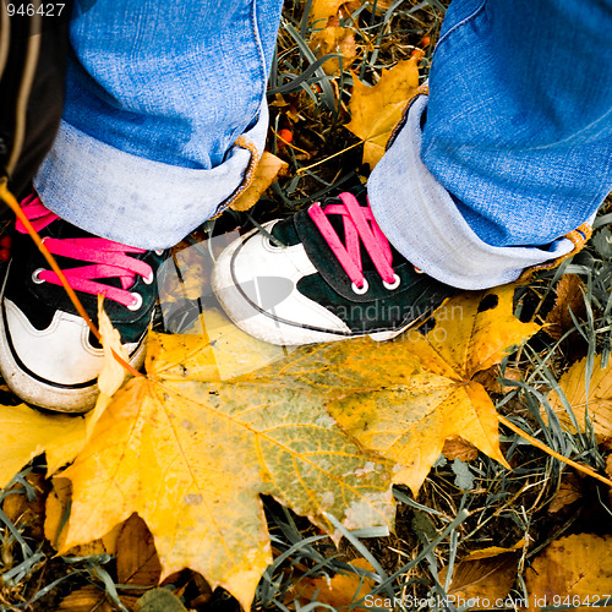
Could you tell me whether the yellow maple leaf at x=437, y=386 would fit into a gap 20 cm wide?
A. Yes
B. No
=> A.
What distance is there between the white rubber toe cap at x=272, y=293 and the yellow maple leaf at x=437, y=386?
A. 5.1 cm
B. 10.2 cm
C. 20.3 cm
D. 40.5 cm
=> B.
The white rubber toe cap at x=272, y=293: how long?
A. 7.6 cm
B. 30.8 cm
C. 15.3 cm
D. 3.7 cm
=> A.
Edge to edge, how wide is the white rubber toe cap at x=272, y=293?
A. 5.4 cm
B. 8.6 cm
=> A.
How wide is the sneaker at x=323, y=278, so I know how far to open the claw?
A. 7.9 cm
B. 4.3 cm
=> A.
Determine the physical width of the fallen leaf at x=222, y=462.
A. 5.1 cm
B. 8.7 cm
C. 14.8 cm
=> C.
